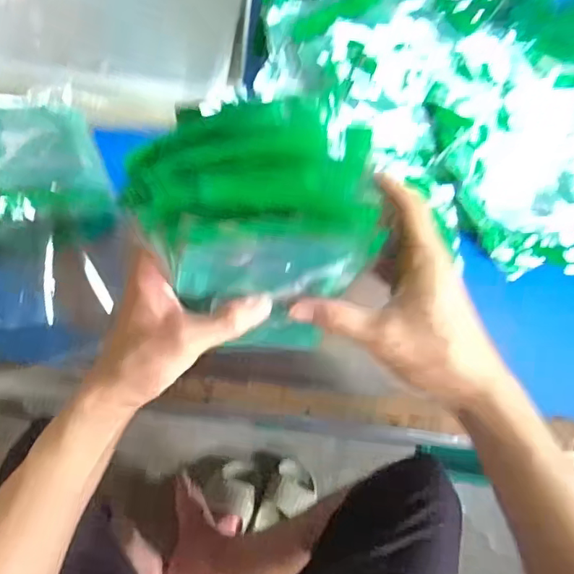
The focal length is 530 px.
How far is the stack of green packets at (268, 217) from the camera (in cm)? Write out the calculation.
Edges: (122, 204), (381, 204)
Actual size ≈ 16.1 cm
Apparent size = 381 - 122 = 259 px
Depth = focal length * actual size / apparent size = 530 * 16.1 / 259 = 32.9 cm
